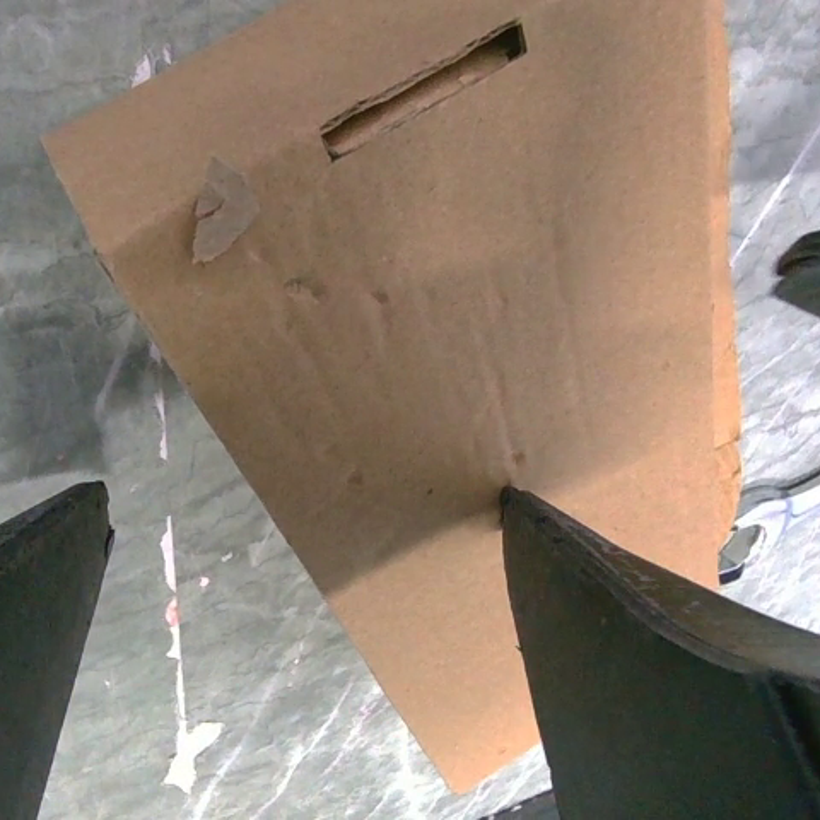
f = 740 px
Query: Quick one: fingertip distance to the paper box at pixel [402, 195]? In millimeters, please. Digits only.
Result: 71
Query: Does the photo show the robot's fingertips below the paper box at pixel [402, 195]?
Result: yes
